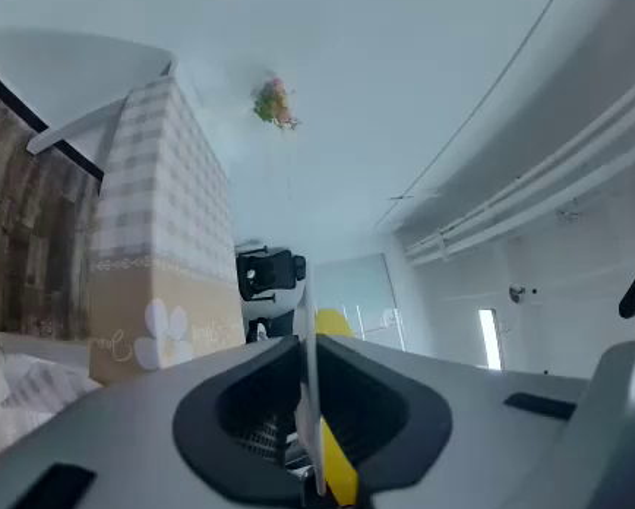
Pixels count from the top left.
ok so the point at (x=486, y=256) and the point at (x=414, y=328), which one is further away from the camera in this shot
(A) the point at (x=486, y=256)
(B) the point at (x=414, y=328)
B
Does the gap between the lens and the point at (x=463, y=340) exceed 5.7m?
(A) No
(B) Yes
A
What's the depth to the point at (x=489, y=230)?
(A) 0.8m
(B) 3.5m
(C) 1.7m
C
